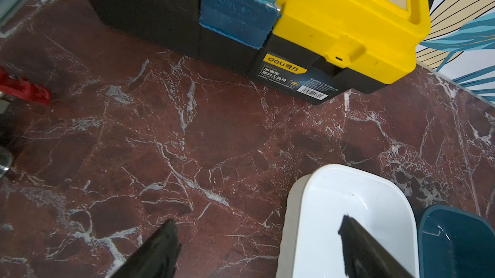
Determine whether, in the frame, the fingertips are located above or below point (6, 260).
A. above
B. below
A.

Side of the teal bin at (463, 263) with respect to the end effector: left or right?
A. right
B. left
A.

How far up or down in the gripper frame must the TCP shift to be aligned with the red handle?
1.7 cm up

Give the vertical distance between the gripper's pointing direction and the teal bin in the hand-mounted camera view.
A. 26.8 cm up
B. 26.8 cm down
B.

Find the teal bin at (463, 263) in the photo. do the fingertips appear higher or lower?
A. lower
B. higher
B.

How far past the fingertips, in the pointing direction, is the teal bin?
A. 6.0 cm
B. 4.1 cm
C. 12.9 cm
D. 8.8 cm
C.

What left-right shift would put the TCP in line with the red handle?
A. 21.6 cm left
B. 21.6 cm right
A.

